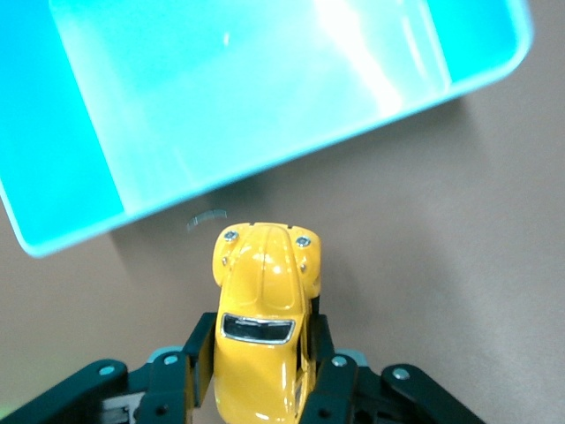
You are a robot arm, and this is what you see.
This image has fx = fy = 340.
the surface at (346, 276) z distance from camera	28.9 cm
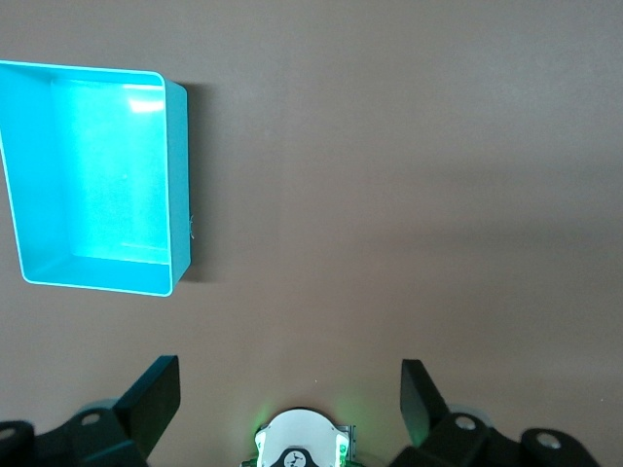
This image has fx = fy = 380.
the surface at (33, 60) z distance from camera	58.7 cm
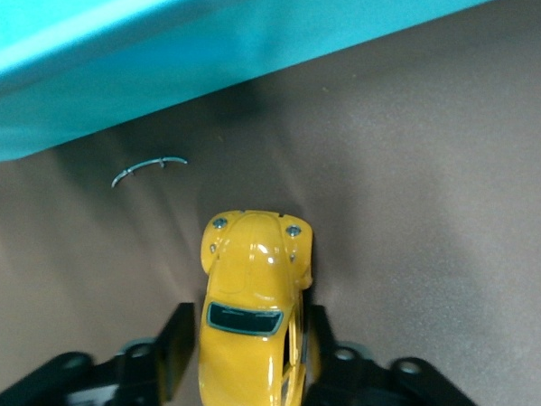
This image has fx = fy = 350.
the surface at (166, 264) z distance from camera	17.6 cm
